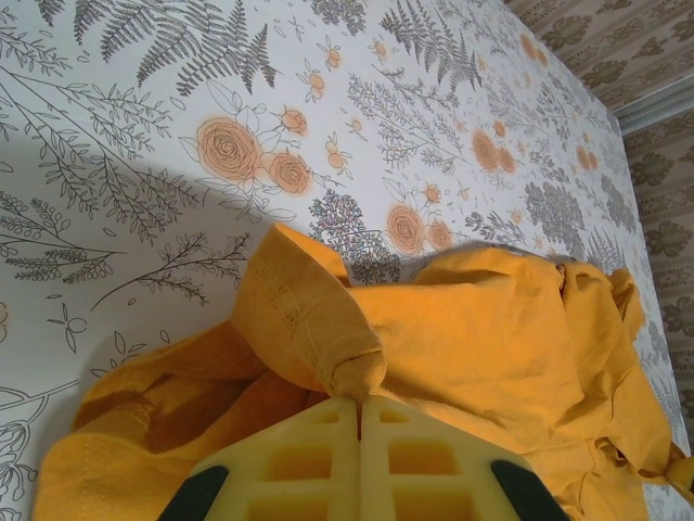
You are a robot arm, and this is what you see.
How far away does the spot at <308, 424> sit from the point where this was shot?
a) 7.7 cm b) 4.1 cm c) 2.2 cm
a
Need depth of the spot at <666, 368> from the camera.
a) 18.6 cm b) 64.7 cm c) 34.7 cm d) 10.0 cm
b
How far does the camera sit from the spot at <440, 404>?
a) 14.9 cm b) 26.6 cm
b
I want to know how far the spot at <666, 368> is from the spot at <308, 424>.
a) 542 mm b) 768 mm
b
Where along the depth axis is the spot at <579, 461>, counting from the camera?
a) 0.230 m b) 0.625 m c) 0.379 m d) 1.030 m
c
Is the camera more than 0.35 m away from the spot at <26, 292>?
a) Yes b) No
b
